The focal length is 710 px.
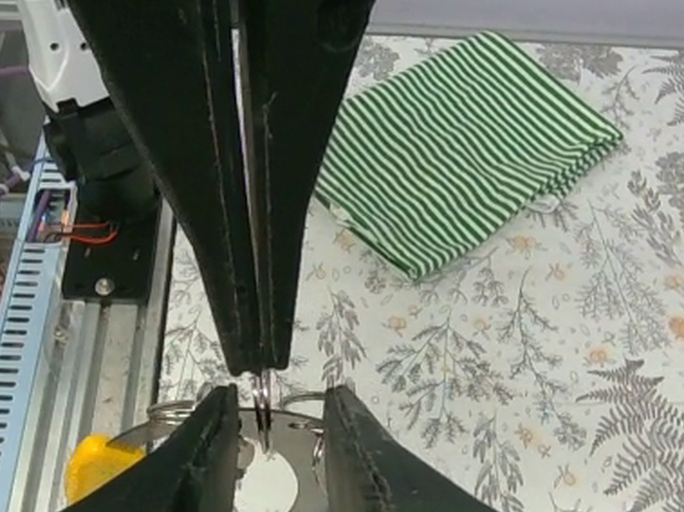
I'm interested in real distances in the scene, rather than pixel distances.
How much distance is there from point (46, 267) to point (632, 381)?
0.477 m

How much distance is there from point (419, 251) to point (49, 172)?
1.092ft

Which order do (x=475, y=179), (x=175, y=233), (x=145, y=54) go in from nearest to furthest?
(x=145, y=54) → (x=175, y=233) → (x=475, y=179)

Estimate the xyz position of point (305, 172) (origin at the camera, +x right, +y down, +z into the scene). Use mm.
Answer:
(-6, -14, 122)

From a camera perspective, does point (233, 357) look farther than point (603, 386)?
No

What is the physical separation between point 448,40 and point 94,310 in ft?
1.490

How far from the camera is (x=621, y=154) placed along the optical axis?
2.283 ft

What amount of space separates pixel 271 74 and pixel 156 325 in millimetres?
467

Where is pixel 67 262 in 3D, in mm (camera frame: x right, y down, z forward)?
(-224, 5, 561)

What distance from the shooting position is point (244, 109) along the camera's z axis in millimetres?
115

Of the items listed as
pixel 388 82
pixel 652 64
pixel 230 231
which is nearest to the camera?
pixel 230 231

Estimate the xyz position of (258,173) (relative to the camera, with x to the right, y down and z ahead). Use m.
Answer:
(-0.014, -0.014, 0.120)

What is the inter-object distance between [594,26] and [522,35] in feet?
0.307

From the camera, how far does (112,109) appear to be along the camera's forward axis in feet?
1.558

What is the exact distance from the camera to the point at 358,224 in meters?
0.601

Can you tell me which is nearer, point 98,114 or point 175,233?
point 98,114

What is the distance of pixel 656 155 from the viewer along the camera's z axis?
0.700 m

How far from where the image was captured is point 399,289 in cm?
58.8

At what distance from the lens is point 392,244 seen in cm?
58.5

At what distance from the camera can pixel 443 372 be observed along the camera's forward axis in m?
0.549

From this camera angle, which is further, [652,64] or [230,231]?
[652,64]

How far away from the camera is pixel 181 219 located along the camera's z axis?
122 mm

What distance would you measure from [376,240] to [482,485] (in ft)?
0.697
